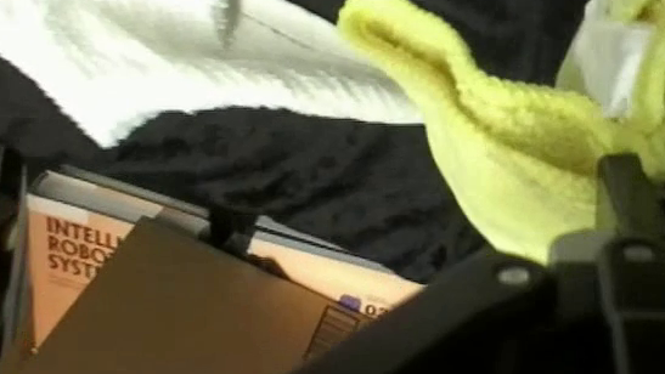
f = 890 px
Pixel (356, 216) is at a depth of 42.8 centimetres.
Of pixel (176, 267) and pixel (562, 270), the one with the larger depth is pixel (176, 267).
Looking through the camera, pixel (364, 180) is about 41.5 centimetres away.
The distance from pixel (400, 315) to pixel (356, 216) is 31.4 centimetres.
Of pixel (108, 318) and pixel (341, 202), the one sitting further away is pixel (108, 318).
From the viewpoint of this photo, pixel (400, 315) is 11.4 centimetres away.
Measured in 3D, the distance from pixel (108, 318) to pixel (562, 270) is 76.7 centimetres.
